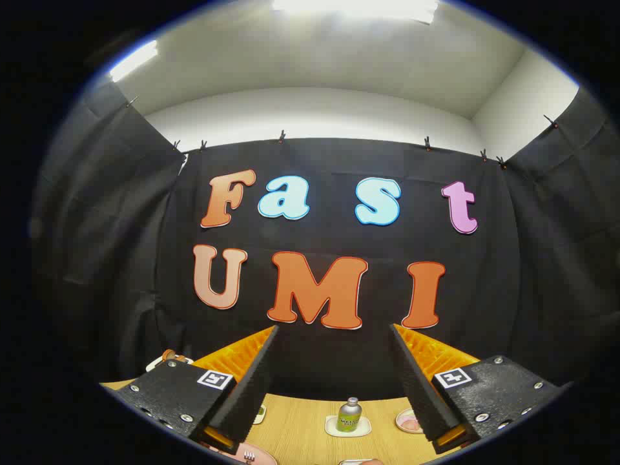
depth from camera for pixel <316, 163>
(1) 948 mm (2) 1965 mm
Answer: (1)
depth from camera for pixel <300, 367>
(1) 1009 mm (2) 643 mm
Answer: (2)
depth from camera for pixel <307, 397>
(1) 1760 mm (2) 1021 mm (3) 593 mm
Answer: (3)
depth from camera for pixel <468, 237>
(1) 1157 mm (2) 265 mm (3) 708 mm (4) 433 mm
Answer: (3)
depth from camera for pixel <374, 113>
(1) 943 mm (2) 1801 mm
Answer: (2)
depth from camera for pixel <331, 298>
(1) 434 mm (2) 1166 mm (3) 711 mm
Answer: (3)
